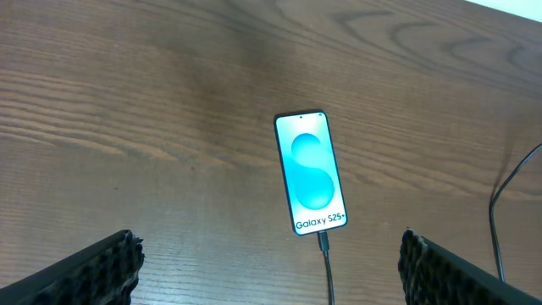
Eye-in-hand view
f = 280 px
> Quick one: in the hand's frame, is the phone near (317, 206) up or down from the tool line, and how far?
14.8 cm down
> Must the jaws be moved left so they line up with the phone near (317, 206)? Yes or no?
no
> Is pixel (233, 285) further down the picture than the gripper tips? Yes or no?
yes
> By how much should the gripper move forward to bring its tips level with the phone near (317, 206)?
22.0 cm
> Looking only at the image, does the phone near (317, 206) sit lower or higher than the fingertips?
higher
